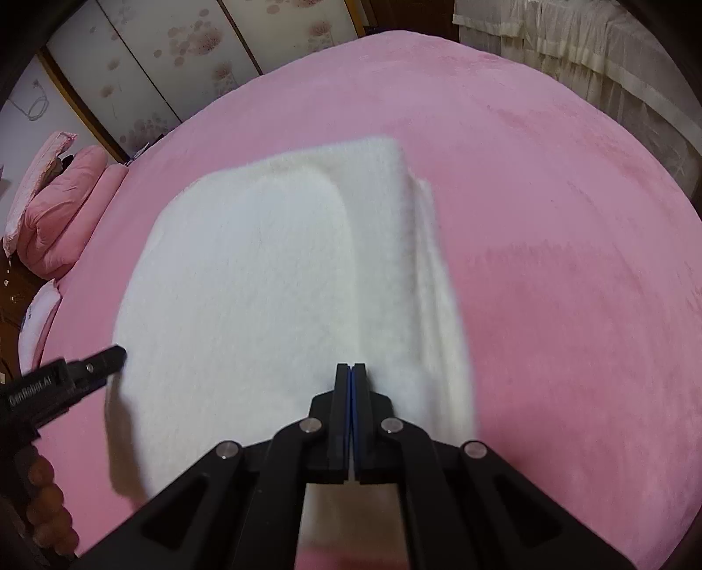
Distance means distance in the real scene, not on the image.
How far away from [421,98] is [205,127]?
27.10 inches

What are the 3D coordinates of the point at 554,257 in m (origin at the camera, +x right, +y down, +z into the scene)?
(0.138, -0.029, 0.142)

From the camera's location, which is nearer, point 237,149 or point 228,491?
point 228,491

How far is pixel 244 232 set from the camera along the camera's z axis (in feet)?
0.697

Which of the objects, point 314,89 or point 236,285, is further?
point 314,89

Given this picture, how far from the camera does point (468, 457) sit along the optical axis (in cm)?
6.2

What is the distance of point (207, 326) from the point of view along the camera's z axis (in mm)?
190

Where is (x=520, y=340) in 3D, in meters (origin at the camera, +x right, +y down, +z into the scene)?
(0.097, 0.023, 0.132)

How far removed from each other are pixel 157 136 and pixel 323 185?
7.316 ft

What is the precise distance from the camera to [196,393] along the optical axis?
0.545 ft

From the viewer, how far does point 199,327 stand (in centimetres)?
19.2

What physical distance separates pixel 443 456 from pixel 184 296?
0.767 feet

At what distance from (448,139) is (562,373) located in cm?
23.5

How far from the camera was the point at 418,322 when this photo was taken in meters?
0.147

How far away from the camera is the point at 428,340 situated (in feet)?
0.467

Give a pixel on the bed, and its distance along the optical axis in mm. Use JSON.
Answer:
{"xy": [569, 263], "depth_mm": 137}

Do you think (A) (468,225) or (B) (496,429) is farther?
(A) (468,225)

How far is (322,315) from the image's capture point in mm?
165
